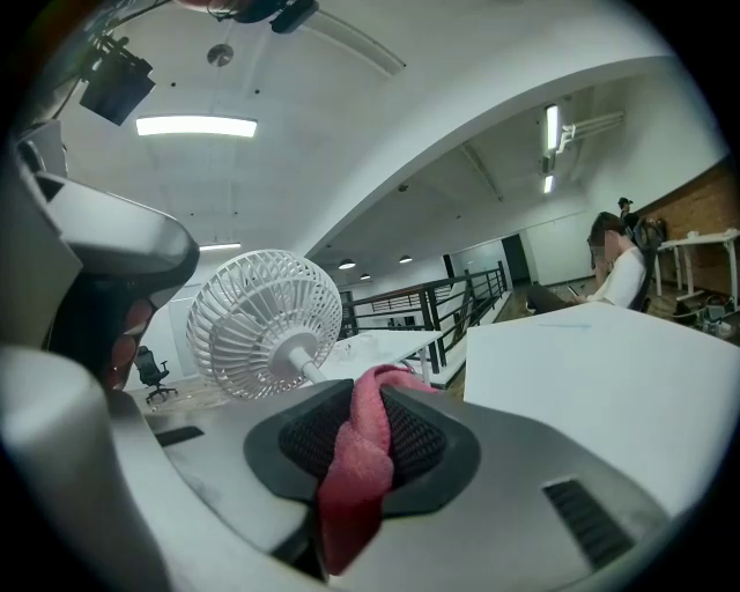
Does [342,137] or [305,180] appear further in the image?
[305,180]

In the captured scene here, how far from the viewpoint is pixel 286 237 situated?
13.916 ft

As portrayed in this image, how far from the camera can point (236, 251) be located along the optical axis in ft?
13.246

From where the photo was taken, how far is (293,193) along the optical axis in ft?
10.664

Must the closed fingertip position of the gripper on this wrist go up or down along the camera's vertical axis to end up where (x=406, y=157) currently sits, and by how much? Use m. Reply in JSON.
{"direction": "up", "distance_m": 1.316}

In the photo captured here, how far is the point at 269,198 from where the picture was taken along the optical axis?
3165 millimetres

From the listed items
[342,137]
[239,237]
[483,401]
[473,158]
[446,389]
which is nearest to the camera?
[483,401]

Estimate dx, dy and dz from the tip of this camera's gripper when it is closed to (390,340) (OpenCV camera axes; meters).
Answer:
(0.111, 0.175, 0.733)

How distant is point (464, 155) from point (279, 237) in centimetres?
507.5

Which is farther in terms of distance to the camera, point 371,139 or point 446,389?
point 371,139

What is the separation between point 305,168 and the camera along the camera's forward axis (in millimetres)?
2769

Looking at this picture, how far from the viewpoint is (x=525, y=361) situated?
0.310 meters

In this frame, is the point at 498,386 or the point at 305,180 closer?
the point at 498,386

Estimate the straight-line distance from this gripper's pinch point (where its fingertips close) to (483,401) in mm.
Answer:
291

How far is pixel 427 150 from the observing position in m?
1.208

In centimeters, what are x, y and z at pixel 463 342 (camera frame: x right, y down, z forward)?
(121.6, 62.9, 205.5)

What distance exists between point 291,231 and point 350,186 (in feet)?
8.035

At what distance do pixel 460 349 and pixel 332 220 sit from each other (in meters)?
2.446

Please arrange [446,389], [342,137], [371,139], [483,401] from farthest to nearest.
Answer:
1. [342,137]
2. [371,139]
3. [446,389]
4. [483,401]

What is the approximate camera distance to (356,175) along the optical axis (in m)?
1.892

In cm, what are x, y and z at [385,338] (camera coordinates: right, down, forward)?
(8.7, 23.3, 90.4)

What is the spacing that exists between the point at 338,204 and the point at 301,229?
1.485 m

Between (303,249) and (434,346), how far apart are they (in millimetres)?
3030

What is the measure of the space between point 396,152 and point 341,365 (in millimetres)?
1885

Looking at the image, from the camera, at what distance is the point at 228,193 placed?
260.8 cm

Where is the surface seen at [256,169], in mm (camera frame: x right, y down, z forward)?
(-1966, -2176, 2320)

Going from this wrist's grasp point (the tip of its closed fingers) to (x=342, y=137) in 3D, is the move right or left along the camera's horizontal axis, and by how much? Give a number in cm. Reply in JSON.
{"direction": "left", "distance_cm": 36.3}
